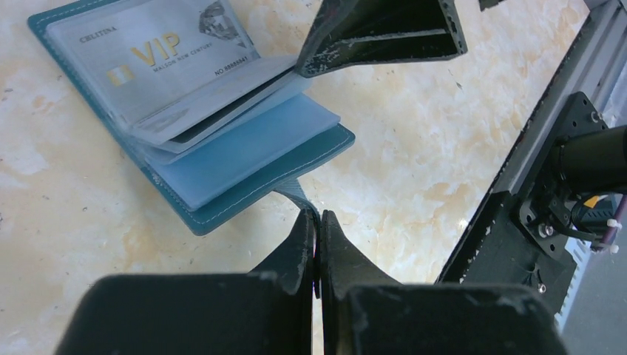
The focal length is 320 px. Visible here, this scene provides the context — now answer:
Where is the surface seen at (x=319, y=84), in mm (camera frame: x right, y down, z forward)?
(0, -68, 234)

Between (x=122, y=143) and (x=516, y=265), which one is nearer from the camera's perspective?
(x=122, y=143)

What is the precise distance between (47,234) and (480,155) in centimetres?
32.1

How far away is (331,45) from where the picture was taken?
143 mm

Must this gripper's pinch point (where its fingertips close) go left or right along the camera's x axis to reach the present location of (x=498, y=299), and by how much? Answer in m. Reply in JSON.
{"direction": "right", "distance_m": 0.018}

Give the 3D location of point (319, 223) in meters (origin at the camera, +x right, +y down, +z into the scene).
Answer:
(0.000, 0.018, 0.126)

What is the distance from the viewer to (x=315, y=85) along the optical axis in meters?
0.23

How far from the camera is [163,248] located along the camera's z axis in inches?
6.98

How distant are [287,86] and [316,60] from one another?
0.02 m

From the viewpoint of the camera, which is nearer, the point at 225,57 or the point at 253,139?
the point at 253,139

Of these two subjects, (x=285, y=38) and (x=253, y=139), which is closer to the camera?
(x=253, y=139)

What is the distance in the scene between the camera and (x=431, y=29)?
0.403 feet

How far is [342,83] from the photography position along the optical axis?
24.2cm

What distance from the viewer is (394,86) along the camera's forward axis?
0.26 metres

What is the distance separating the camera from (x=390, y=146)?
25.3 centimetres

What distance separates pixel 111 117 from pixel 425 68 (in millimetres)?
243

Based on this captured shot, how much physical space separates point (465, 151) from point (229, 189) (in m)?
0.23

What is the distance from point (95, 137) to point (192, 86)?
5.9cm

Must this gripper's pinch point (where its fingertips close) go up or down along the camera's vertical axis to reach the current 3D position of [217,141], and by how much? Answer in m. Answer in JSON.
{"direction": "up", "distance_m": 0.037}

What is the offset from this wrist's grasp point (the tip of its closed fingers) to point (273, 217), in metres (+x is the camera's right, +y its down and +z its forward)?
(-0.029, 0.007, 0.057)

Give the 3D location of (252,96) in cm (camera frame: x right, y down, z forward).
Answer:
(-3.2, -3.9, 15.3)

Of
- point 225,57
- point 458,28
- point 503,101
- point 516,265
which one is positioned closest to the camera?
point 458,28

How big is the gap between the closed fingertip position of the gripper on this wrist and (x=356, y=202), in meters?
0.09

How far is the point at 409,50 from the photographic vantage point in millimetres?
139

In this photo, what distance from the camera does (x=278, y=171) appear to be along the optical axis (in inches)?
6.16

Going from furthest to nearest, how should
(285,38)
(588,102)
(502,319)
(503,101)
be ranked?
(588,102), (503,101), (285,38), (502,319)

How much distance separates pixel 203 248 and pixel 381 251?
0.411 ft
